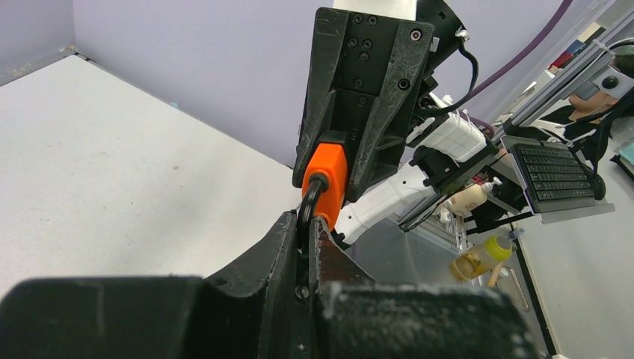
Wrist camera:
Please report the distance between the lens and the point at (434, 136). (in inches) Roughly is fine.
16 in

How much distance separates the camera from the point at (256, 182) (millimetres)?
814 mm

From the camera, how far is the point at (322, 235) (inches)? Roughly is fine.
4 in

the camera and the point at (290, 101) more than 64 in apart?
nope

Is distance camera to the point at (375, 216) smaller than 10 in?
nope

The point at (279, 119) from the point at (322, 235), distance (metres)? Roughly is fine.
0.79 m

